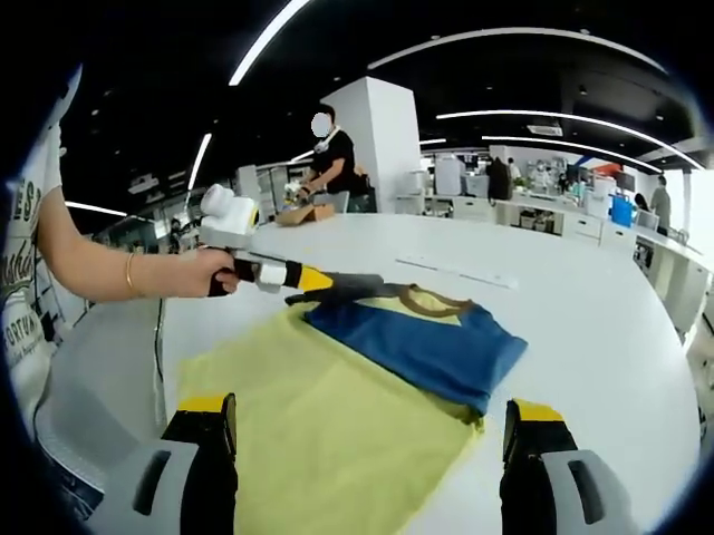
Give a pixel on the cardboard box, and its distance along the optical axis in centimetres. (304, 215), 133.2 cm
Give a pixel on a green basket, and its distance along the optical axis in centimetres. The camera can't see the green basket from here.
